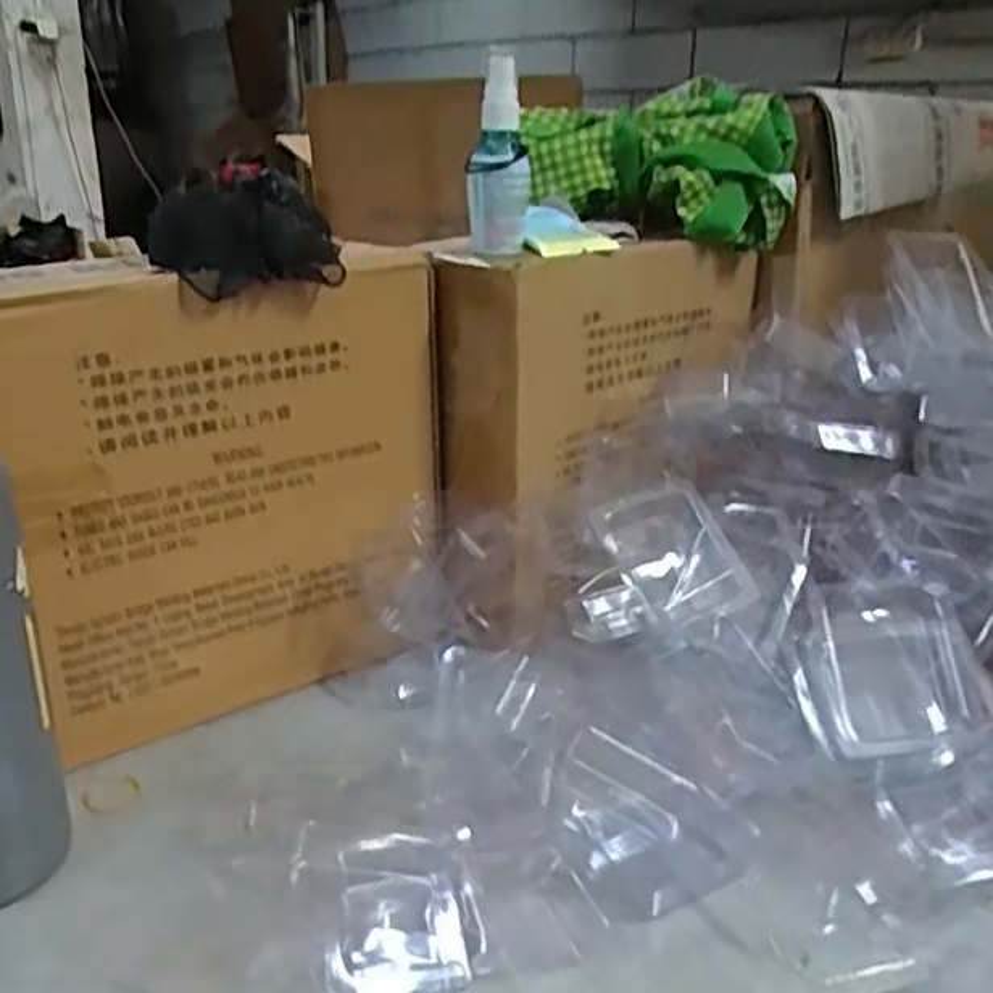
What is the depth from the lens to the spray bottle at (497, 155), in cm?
61.1
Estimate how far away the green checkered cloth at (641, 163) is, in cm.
72.8
